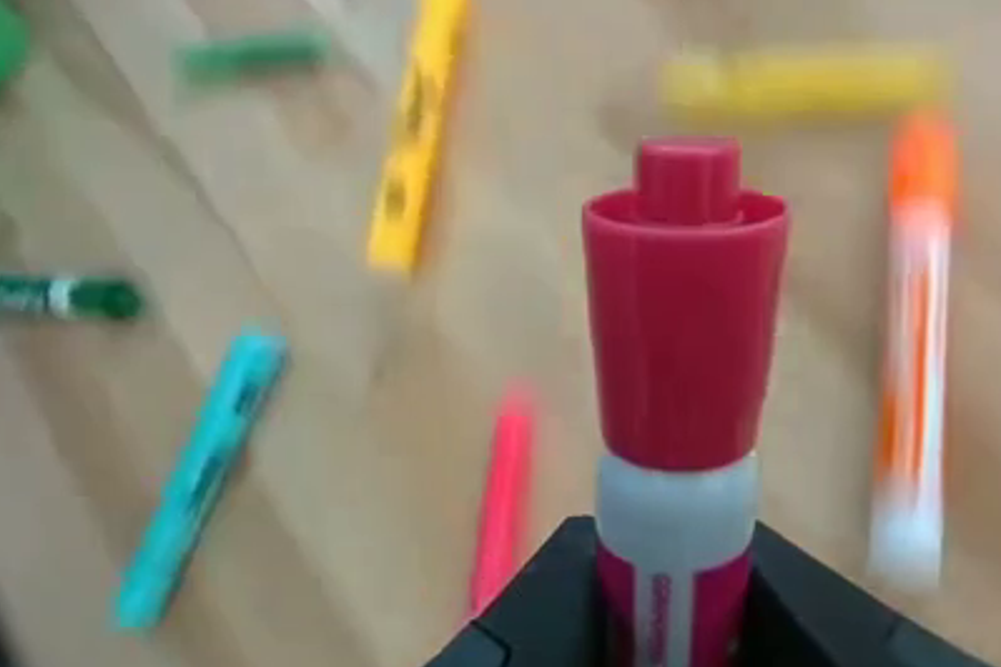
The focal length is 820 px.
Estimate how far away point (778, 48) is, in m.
0.267
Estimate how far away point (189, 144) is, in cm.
36.2
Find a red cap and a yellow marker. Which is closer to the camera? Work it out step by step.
Red cap: at (683, 234), depth: about 6.7 cm
Yellow marker: at (856, 78), depth: about 25.1 cm
Comparison: 6.7 < 25.1
Closer: red cap
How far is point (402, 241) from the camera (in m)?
0.293
